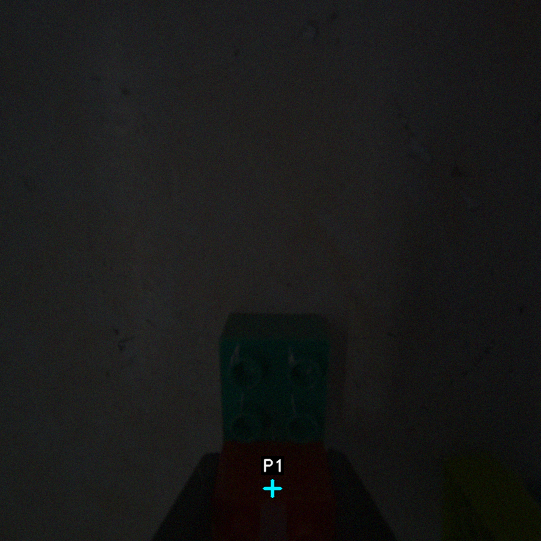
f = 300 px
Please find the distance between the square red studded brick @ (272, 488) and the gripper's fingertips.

Something like 20mm.

